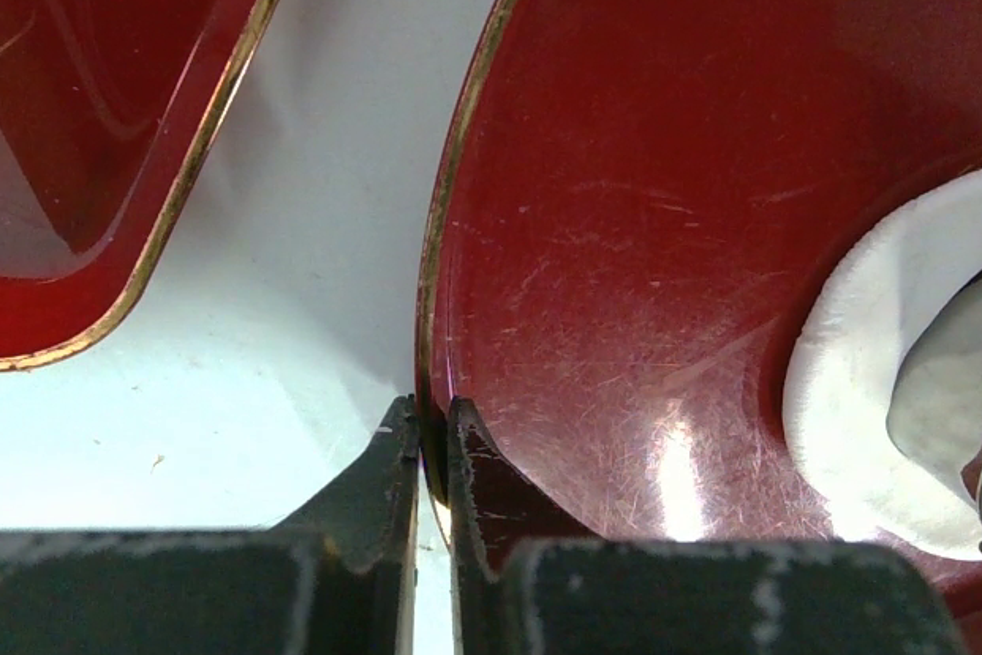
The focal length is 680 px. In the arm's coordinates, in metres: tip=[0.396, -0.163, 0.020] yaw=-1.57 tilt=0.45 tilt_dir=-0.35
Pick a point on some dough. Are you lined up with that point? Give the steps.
Dough: at (876, 312)
Going straight down, the gripper lands at: (431, 396)
Offset right in the picture ≈ 0.107 m
Offset up in the picture ≈ 0.014 m
Picture right, in the arm's axes = (cos(yaw), sin(yaw)) = (cos(-1.57), sin(-1.57)) = (0.001, -1.000)
Picture up, in the arm's axes = (-sin(yaw), cos(yaw)) = (1.000, 0.001)
Move = offset right · picture right + offset up · picture up = 0.107 · (0.001, -1.000) + 0.014 · (1.000, 0.001) = (0.014, -0.107) m
Target = tip + move = (0.396, -0.163) + (0.014, -0.107) = (0.410, -0.270) m
Distance to move = √(0.014² + (-0.107)²) = 0.108 m
Lined up (within 0.02 m)? 0.108 ≥ 0.02, so no
